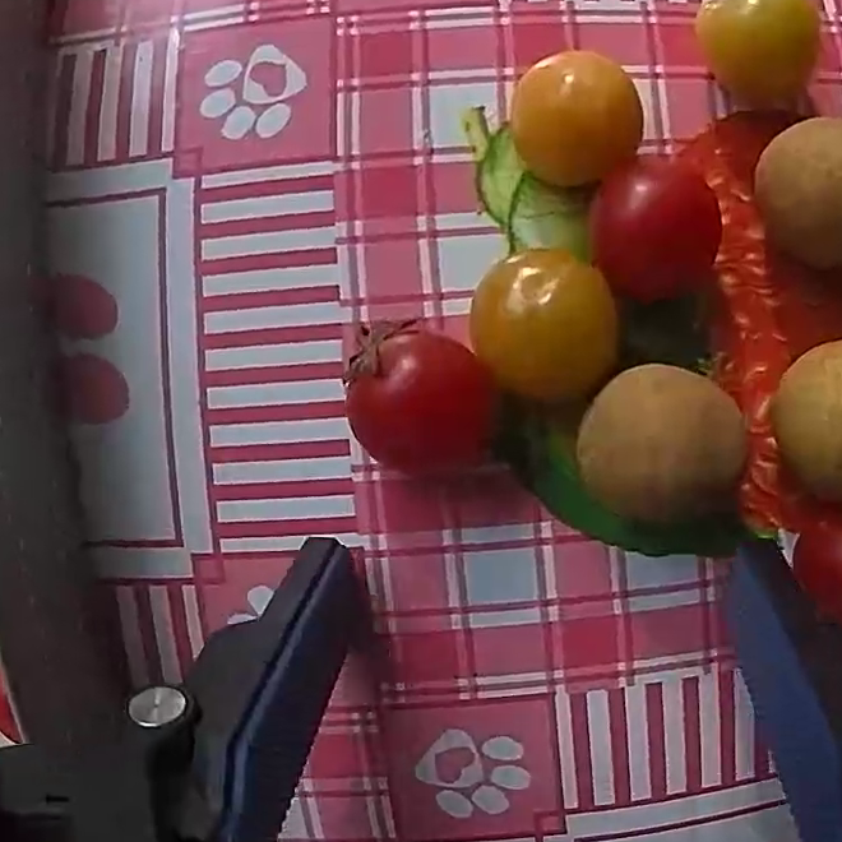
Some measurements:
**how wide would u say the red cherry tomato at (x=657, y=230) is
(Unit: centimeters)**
2.0

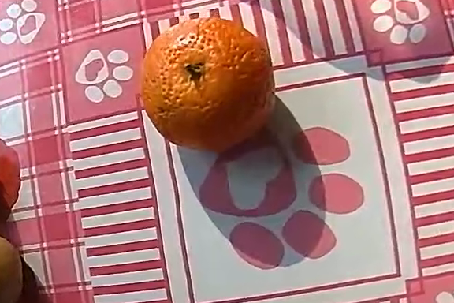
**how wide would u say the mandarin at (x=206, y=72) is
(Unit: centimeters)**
3.4

